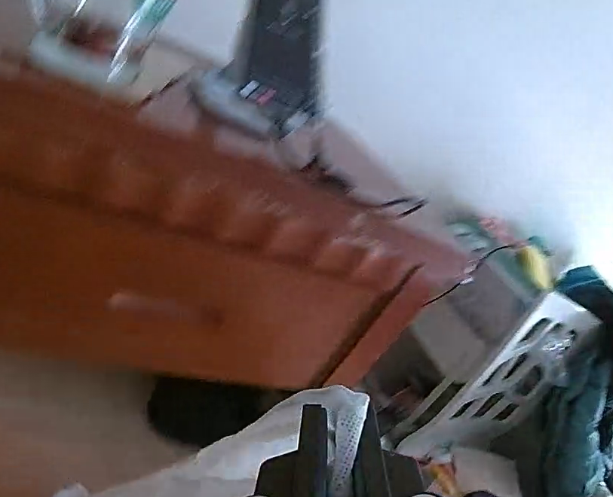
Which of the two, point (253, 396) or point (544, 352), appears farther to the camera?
point (544, 352)

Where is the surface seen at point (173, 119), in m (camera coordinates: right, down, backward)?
(-0.080, -0.079, -0.264)

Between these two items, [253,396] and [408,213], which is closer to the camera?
[408,213]

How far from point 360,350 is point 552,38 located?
74.0 centimetres

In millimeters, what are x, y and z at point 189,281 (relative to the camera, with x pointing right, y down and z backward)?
(-90, 24, -347)

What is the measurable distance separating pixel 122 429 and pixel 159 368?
10.5cm

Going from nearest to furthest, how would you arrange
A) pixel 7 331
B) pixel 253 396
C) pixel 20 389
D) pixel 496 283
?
pixel 7 331
pixel 20 389
pixel 253 396
pixel 496 283

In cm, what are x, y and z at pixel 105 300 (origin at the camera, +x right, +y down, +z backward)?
(-15.3, 3.6, -32.6)

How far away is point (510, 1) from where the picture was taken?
2.255 feet

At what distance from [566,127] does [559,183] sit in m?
0.152

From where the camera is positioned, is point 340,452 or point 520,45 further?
point 520,45

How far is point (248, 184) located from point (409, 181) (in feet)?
2.019

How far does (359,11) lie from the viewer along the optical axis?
0.633m

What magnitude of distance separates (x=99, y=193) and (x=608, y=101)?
3.596 feet

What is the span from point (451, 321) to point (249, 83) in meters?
0.756

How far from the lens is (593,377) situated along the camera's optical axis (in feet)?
2.957

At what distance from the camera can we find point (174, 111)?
0.281 m

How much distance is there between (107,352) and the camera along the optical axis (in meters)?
0.357

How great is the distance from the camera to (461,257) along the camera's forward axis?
1.327 ft

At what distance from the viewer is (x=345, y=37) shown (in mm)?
652

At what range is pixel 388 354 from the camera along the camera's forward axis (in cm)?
110.0

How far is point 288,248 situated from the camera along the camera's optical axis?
14.08 inches

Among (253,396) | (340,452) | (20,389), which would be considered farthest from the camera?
(253,396)
